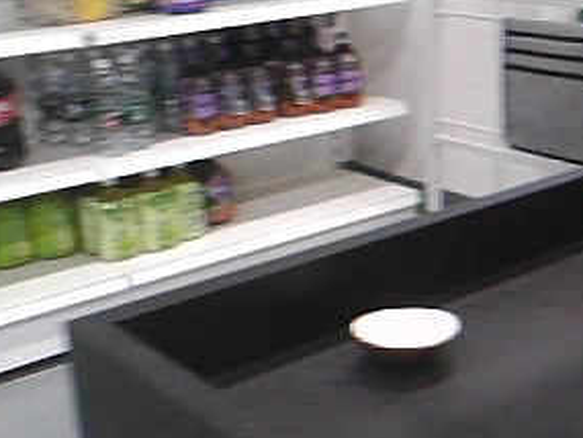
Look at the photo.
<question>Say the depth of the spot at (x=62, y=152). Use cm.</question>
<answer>about 269.4 cm</answer>
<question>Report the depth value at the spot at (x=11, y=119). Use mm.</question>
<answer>about 2517 mm</answer>
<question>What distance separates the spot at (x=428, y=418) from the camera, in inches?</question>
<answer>about 27.4 in</answer>
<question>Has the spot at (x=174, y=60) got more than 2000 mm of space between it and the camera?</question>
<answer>yes</answer>
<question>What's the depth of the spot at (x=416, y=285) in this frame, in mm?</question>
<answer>about 889 mm</answer>
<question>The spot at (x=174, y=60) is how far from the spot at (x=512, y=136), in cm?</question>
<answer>about 92.2 cm</answer>
